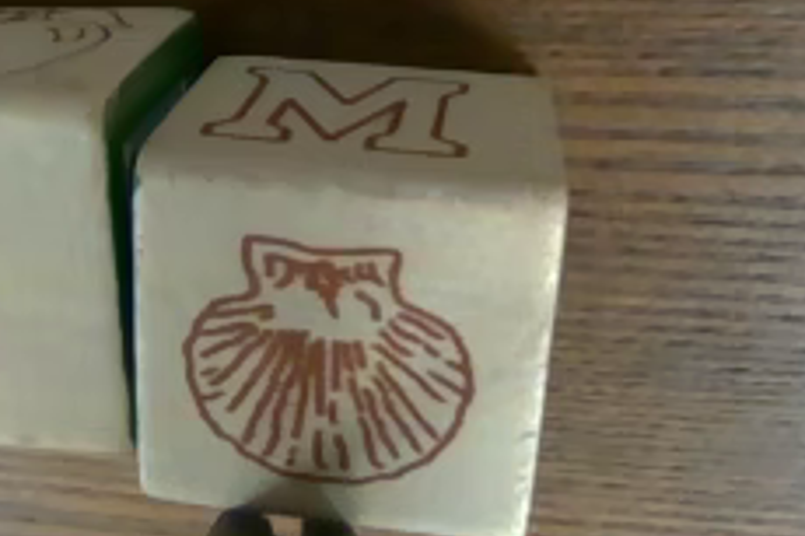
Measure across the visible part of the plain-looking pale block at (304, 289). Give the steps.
Real span ≈ 2.9 cm
Edges: (138, 275), (550, 312)
Span in the image = √((550 − 138)² + (312 − 275)²) = 414 px
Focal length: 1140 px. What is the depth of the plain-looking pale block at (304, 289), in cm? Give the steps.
Distance = focal length × real span / span in the image = 1140 × 2.9 / 414 = 8.0 cm
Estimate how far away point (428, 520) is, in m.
0.086
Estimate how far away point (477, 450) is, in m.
0.083
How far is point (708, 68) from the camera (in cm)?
10.1
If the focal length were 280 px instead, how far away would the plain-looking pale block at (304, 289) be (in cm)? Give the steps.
Distance = focal length × real span / span in the image = 280 × 2.9 / 414 = 2.0 cm
